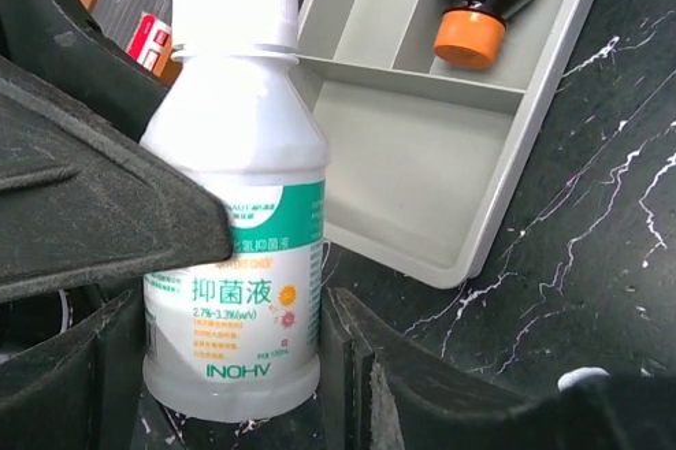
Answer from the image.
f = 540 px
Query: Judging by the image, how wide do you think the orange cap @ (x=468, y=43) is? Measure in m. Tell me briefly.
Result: About 0.027 m.
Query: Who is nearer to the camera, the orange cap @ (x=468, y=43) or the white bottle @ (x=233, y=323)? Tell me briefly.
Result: The white bottle sits closer.
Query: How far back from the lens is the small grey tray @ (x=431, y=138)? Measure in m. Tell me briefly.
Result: Maybe 0.277 m.
